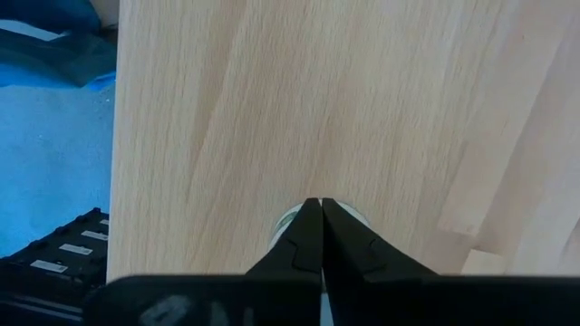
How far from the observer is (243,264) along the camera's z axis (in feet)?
0.603

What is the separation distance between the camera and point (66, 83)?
0.786 m

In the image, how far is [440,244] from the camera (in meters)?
0.332

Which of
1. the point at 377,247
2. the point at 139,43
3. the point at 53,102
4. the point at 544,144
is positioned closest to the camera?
the point at 377,247

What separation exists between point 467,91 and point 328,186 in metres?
0.212

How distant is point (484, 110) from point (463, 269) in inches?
7.18

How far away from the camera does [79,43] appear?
0.878 metres

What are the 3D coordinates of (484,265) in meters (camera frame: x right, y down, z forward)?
(0.225, 0.120, 0.336)

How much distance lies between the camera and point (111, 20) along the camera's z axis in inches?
39.01

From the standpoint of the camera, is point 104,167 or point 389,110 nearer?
point 389,110

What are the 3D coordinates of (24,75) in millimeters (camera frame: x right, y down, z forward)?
(-612, -200, 672)

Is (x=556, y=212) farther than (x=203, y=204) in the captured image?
Yes

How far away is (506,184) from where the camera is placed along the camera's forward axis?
309 mm

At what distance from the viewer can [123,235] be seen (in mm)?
183

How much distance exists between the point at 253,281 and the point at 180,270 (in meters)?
0.175

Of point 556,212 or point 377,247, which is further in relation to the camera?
point 556,212

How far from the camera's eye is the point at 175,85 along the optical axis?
0.158 m

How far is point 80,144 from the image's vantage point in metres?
1.189

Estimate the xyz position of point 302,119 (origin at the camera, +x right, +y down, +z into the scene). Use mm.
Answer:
(7, -23, 159)

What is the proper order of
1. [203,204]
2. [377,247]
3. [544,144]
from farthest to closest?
[544,144] > [203,204] > [377,247]

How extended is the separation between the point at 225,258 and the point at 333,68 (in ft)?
0.425

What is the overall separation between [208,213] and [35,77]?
2.638ft

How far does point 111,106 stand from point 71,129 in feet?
0.693
